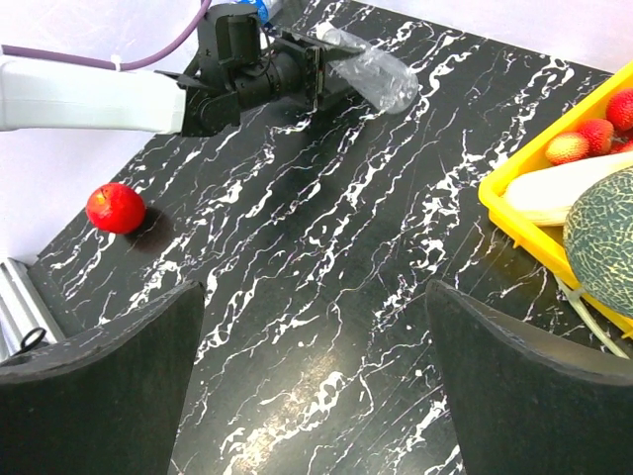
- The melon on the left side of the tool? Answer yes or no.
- No
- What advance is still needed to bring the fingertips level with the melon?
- Roughly 0.100 meters
